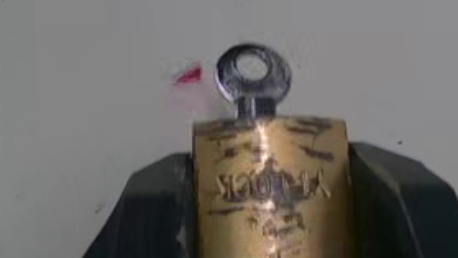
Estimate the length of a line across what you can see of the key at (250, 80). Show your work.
True size ~ 1.3 cm
Endpoints: (217, 80), (291, 80)
Apparent size = 291 - 217 = 74 px
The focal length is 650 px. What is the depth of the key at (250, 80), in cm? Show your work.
Distance = focal length * true size / apparent size = 650 * 1.3 / 74 = 11.4 cm
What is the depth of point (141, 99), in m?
0.119
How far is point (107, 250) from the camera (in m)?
0.072
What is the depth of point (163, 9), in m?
0.128
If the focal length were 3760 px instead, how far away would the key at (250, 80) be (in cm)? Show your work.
Distance = focal length * true size / apparent size = 3760 * 1.3 / 74 = 66.1 cm
